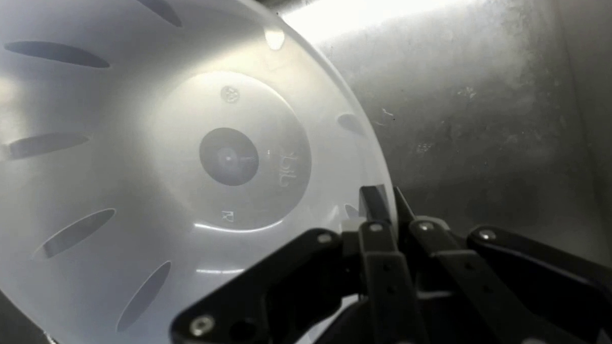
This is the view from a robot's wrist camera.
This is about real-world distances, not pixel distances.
how far is it the spot at pixel x=186, y=271 to the spot at pixel x=591, y=105
Roughly is fine.
I get 0.28 meters.
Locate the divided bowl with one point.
I can't spot any divided bowl.
bowl visible? (yes/no)
yes
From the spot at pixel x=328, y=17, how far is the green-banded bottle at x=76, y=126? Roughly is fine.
I can't find the green-banded bottle in this picture.
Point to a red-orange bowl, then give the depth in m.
I don't see any red-orange bowl in this image.
